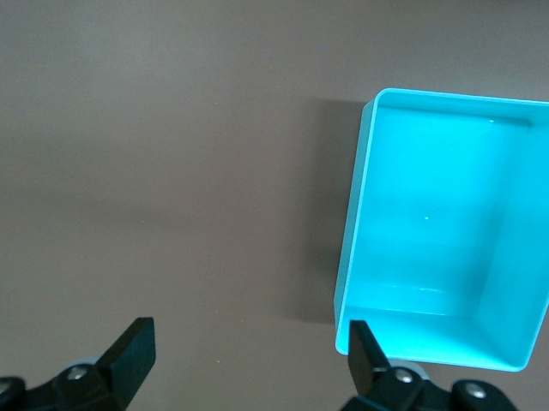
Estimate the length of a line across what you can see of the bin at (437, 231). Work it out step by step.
Real span ≈ 31.7 cm
Opposite edges: (436, 362), (460, 95)
Span in pixels = √((460 − 436)² + (362 − 95)²) = 268 px
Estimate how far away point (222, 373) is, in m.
0.55
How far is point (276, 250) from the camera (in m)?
0.49
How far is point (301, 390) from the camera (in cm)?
55.6
